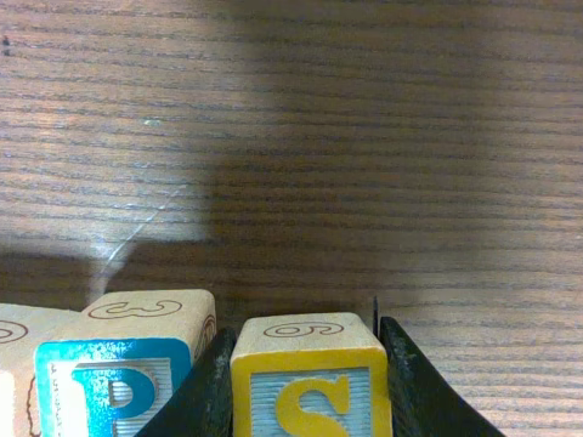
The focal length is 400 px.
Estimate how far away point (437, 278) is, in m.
0.107
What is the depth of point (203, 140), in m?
0.100
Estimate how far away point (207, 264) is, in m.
0.104
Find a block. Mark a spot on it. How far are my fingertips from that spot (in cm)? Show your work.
Where the fingertips would meet: at (297, 361), depth ≈ 9.5 cm
Block: at (309, 357), depth ≈ 7.4 cm
Ahead = object depth - fingertip depth = 7.4 - 9.5 = -2.1 cm
Right of the fingertips ≈ 0.2 cm
Down from the fingertips ≈ -0.9 cm
Distance = √(ahead² + right² + down²) = √((-2.1)² + 0.2² + (-0.9)²) = 2.3 cm
